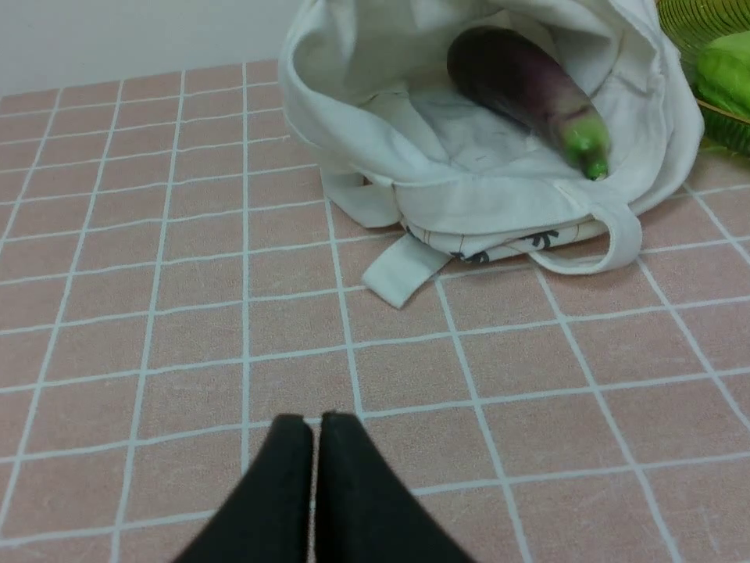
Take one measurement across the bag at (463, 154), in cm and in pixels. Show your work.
Physical span ≈ 18.9 cm
Edge pixels: (311, 154), (696, 154)
Span in pixels = 696 − 311 = 385 px
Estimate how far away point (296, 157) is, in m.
0.441
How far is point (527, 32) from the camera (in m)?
0.409
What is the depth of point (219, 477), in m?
0.269
